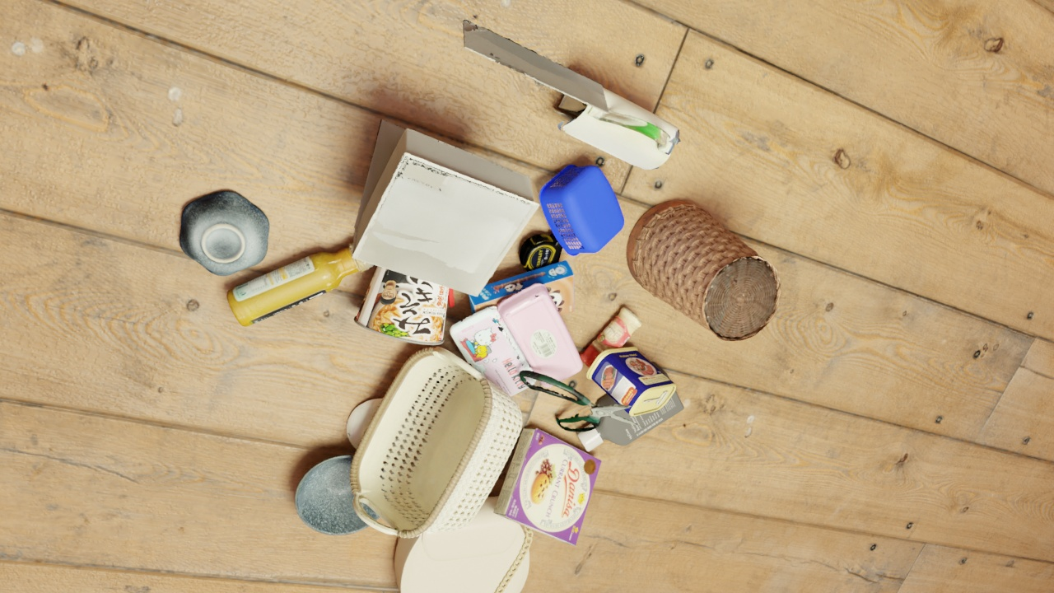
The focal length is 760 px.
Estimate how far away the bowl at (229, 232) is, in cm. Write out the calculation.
Endpoints: (179, 232), (269, 232)
Real size ≈ 11.1 cm
Size in pixels = 269 - 179 = 90 px
Distance from the camera = focal length × real size / size in pixels = 760 × 11.1 / 90 = 93.7 cm
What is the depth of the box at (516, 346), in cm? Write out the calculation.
Endpoints: (466, 362), (561, 315)
Real size ≈ 15.2 cm
Size in pixels = √((561 - 466)² + (362 - 315)²) = 106 px
Distance from the camera = focal length × real size / size in pixels = 760 × 15.2 / 106 = 109.0 cm
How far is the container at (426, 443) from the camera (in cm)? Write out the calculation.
Endpoints: (478, 370), (385, 533)
Real size ≈ 25.9 cm
Size in pixels = √((478 - 385)² + (533 - 370)²) = 188 px
Distance from the camera = focal length × real size / size in pixels = 760 × 25.9 / 188 = 104.7 cm
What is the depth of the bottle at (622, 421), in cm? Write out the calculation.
Endpoints: (579, 432), (675, 415)
Real size ≈ 15.9 cm
Size in pixels = √((675 - 579)² + (432 - 415)²) = 97 px
Distance from the camera = focal length × real size / size in pixels = 760 × 15.9 / 97 = 124.6 cm
